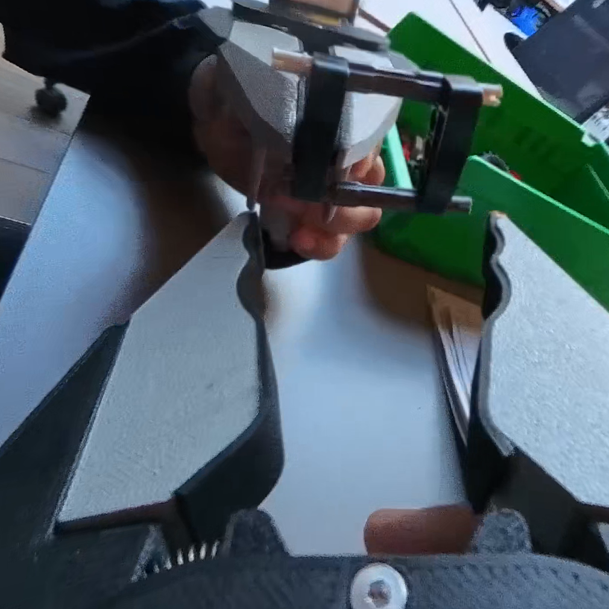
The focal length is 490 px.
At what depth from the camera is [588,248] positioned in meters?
0.33

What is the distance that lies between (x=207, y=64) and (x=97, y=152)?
79 millimetres

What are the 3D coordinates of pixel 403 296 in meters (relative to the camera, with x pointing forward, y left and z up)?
(0.332, -0.072, 0.008)

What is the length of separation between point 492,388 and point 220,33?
0.489 ft

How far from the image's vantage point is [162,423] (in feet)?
0.26

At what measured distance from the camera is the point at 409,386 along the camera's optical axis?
286mm

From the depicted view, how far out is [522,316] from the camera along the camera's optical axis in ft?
0.29

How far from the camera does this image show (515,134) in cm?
47.7

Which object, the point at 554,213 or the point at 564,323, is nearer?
the point at 564,323

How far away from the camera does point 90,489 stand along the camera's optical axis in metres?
0.07

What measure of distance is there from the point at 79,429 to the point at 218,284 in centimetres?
3.8

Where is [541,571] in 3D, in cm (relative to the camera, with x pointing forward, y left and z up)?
(5.1, -2.6, -2.8)

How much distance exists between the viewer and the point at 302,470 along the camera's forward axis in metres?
0.23

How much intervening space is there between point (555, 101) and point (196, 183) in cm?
150.2

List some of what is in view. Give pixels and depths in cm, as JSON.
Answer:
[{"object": "grey desk", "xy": [348, 372], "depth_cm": 27.1}]

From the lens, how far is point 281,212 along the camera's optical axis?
223mm
